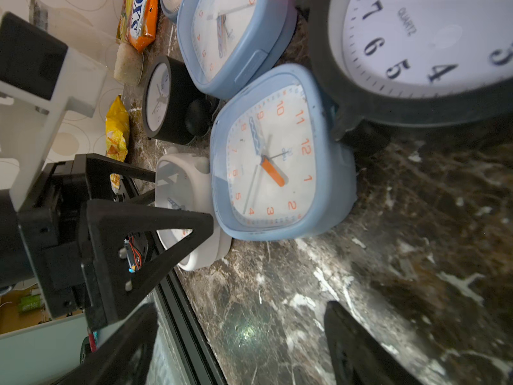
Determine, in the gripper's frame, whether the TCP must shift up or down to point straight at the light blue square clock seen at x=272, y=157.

To aim directly at the light blue square clock seen at x=272, y=157, the end effector must shift, in its own frame, up.

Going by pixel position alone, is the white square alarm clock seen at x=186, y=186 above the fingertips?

Yes.

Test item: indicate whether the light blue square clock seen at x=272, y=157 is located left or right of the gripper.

Right, as far as I can tell.

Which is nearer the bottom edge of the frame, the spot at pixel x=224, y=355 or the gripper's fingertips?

The spot at pixel x=224, y=355 is closer to the bottom edge than the gripper's fingertips.

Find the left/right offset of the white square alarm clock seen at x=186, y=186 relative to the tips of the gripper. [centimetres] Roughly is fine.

Roughly 5 cm left for the white square alarm clock seen at x=186, y=186.

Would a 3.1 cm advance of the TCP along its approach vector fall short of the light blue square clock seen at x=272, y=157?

Yes.

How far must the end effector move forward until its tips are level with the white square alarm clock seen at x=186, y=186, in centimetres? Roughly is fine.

10 cm or so.

